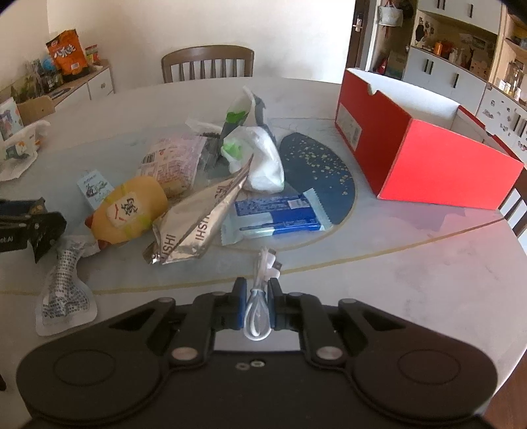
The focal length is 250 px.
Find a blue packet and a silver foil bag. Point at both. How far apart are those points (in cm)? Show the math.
Blue packet: pixel (255, 218), depth ~ 21.8 cm
Silver foil bag: pixel (185, 231), depth ~ 15.0 cm
Gap across the image ~ 4.4 cm
Depth gap = 21.8 - 15.0 = 6.8 cm
Total distance = sqrt(gap across the image**2 + depth gap**2) = sqrt(4.4**2 + 6.8**2) = 8.1 cm
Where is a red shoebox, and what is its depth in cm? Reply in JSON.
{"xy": [418, 146], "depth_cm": 20.6}
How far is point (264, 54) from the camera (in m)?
1.054
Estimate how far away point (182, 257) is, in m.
0.149
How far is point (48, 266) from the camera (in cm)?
17.7
